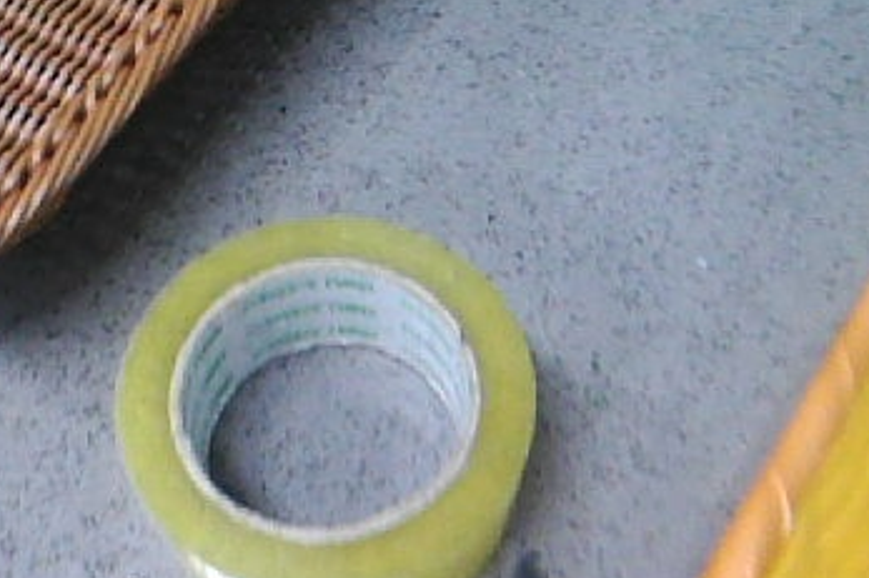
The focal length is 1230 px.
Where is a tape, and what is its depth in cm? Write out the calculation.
Location: (311, 283)
Edge pixels: (153, 515), (520, 331)
Apparent size = √((520 - 153)² + (515 - 331)²) = 411 px
True size ≈ 10.8 cm
Distance from the camera = focal length · true size / apparent size = 1230 · 10.8 / 411 = 32.3 cm
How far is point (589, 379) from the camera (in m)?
0.37
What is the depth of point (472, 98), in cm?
41.8
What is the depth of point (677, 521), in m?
0.35
